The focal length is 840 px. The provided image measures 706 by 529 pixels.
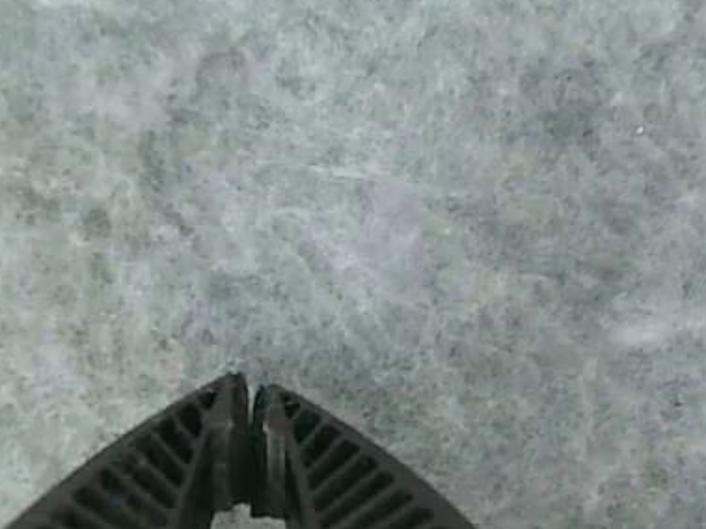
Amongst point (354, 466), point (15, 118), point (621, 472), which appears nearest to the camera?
point (354, 466)

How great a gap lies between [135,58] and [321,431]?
0.072 meters

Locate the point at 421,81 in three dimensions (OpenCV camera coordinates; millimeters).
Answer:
(13, -34, 155)

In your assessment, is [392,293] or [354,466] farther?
[392,293]

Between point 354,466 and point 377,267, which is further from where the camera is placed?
point 377,267

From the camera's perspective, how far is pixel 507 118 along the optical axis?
0.521 feet

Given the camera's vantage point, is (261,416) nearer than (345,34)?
Yes

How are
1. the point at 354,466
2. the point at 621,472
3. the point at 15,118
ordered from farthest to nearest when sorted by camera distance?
the point at 621,472 → the point at 15,118 → the point at 354,466

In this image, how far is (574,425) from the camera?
0.156 metres

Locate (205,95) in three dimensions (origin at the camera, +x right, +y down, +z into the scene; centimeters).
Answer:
(-2.5, -2.9, 14.5)

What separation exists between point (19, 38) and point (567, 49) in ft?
0.327

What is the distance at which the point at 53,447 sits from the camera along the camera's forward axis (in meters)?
0.133

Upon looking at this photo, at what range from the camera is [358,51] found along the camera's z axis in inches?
6.00

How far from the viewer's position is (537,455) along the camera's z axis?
0.153 m

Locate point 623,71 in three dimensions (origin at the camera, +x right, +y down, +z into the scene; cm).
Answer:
(5.2, -3.7, 16.6)

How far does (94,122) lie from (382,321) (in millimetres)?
60

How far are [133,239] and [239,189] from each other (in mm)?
20

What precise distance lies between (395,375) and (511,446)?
0.082 ft

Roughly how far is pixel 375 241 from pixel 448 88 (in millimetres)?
32

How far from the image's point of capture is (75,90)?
0.139 m

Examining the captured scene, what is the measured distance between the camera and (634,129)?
0.165 meters

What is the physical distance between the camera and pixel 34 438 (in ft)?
0.434

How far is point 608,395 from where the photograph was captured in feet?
0.518
